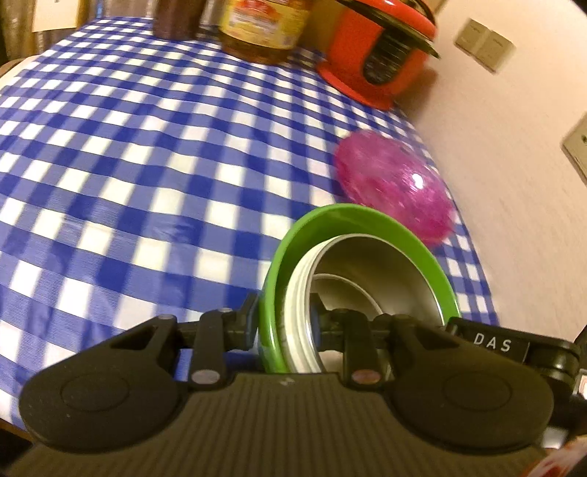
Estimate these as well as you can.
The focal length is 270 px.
Next: depth of the dark canister at (x=176, y=18) minus depth of the wall at (x=513, y=183).
Answer:
71 millimetres
Give an estimate of the distance between the pink glittery bowl at (x=392, y=186) and the dark canister at (x=176, y=18).
Answer:
551 millimetres
Guess how far the pink glittery bowl at (x=392, y=186) is from the lens.
Answer:
388 millimetres
If I'm looking through this camera, how far away is the red rice cooker at (x=374, y=55)?
Answer:
439 millimetres
Report the depth value at the blue-and-white cloth at (x=128, y=165).
Answer:
248 millimetres
Is the camera closer to the green bowl at (x=367, y=224) than to the oil bottle at (x=263, y=25)? Return a boolean.
Answer:
True
What's the depth of pixel (x=118, y=297) in this frame?
Answer:
179 millimetres
Determine the additional camera distance of pixel (x=79, y=265) over pixel (x=461, y=354).
Answer:
116 millimetres
